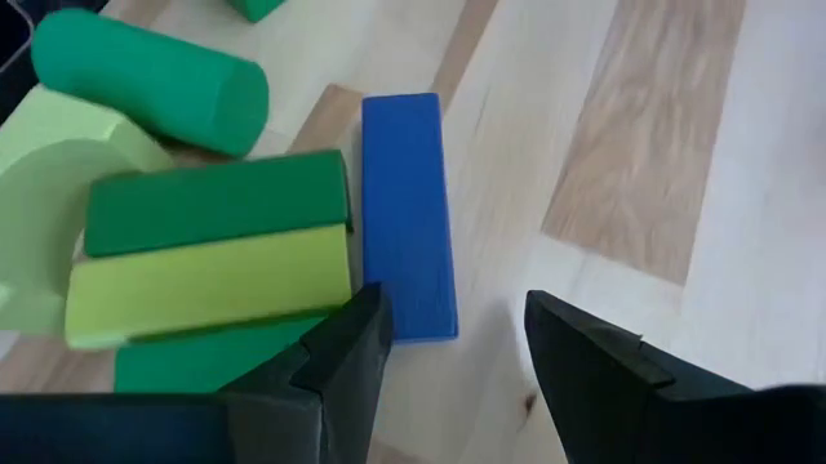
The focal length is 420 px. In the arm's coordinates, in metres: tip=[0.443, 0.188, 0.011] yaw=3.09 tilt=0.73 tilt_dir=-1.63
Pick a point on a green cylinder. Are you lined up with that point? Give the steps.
Green cylinder: at (142, 84)
Spot straight below the gripper: (459, 305)
Offset right in the image ≈ -0.085 m
Offset up in the image ≈ 0.055 m
Image right, in the arm's axes = (cos(yaw), sin(yaw)) = (cos(3.09), sin(3.09)) = (-0.999, 0.052)
Image up, in the arm's axes = (-sin(yaw), cos(yaw)) = (-0.052, -0.999)
Move = offset right * image right + offset up * image up = -0.085 * (-0.999, 0.052) + 0.055 * (-0.052, -0.999) = (0.082, -0.059) m
Goal = tip + move = (0.443, 0.188) + (0.082, -0.059) = (0.525, 0.129) m
Length of the move = sqrt(0.082^2 + (-0.059)^2) = 0.101 m
Lined up (within 0.02 m)? 0.101 >= 0.02, so no
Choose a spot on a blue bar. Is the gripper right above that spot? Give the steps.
Blue bar: at (407, 212)
Spot straight below the gripper: (459, 305)
Offset right in the image ≈ -0.014 m
Offset up in the image ≈ 0.024 m
Image right, in the arm's axes = (cos(yaw), sin(yaw)) = (cos(3.09), sin(3.09)) = (-0.999, 0.052)
Image up, in the arm's axes = (-sin(yaw), cos(yaw)) = (-0.052, -0.999)
Move = offset right * image right + offset up * image up = -0.014 * (-0.999, 0.052) + 0.024 * (-0.052, -0.999) = (0.013, -0.025) m
Goal = tip + move = (0.443, 0.188) + (0.013, -0.025) = (0.456, 0.163) m
Length of the move = sqrt(0.013^2 + (-0.025)^2) = 0.028 m
Lined up (within 0.02 m)? 0.028 >= 0.02, so no
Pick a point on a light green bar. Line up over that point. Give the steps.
Light green bar: at (207, 284)
Spot straight below the gripper: (459, 305)
Offset right in the image ≈ -0.064 m
Offset up in the image ≈ 0.004 m
Image right, in the arm's axes = (cos(yaw), sin(yaw)) = (cos(3.09), sin(3.09)) = (-0.999, 0.052)
Image up, in the arm's axes = (-sin(yaw), cos(yaw)) = (-0.052, -0.999)
Move = offset right * image right + offset up * image up = -0.064 * (-0.999, 0.052) + 0.004 * (-0.052, -0.999) = (0.064, -0.007) m
Goal = tip + move = (0.443, 0.188) + (0.064, -0.007) = (0.507, 0.181) m
Length of the move = sqrt(0.064^2 + (-0.007)^2) = 0.064 m
Lined up to begin with (within 0.02 m)? 0.064 >= 0.02, so no
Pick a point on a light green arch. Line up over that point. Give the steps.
Light green arch: at (39, 168)
Spot straight below the gripper: (459, 305)
Offset right in the image ≈ -0.111 m
Offset up in the image ≈ 0.032 m
Image right, in the arm's axes = (cos(yaw), sin(yaw)) = (cos(3.09), sin(3.09)) = (-0.999, 0.052)
Image up, in the arm's axes = (-sin(yaw), cos(yaw)) = (-0.052, -0.999)
Move = offset right * image right + offset up * image up = -0.111 * (-0.999, 0.052) + 0.032 * (-0.052, -0.999) = (0.109, -0.038) m
Goal = tip + move = (0.443, 0.188) + (0.109, -0.038) = (0.552, 0.150) m
Length of the move = sqrt(0.109^2 + (-0.038)^2) = 0.115 m
Lined up to begin with (within 0.02 m)? 0.115 >= 0.02, so no
